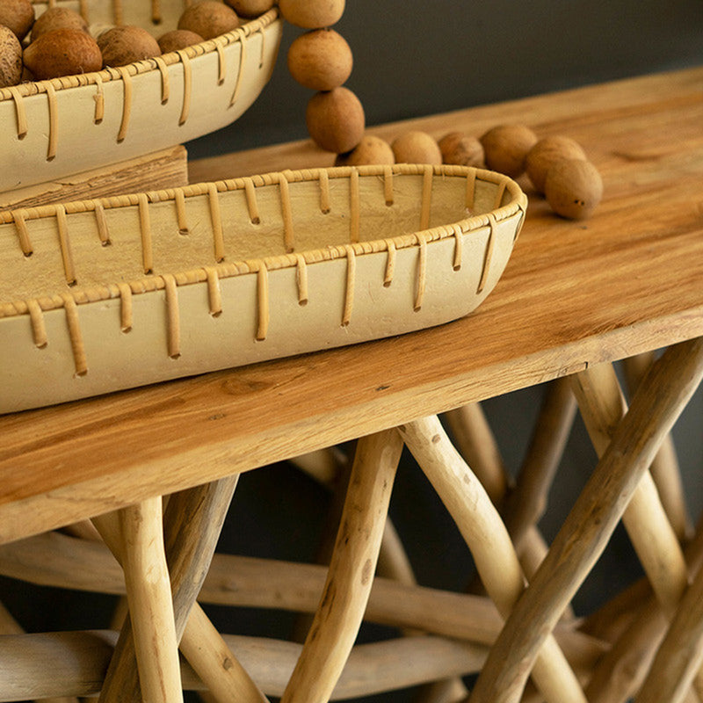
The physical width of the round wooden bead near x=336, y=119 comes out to 3.8 cm.
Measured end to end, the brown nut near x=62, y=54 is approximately 4.5 cm.
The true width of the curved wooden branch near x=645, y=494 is 3.1 cm.
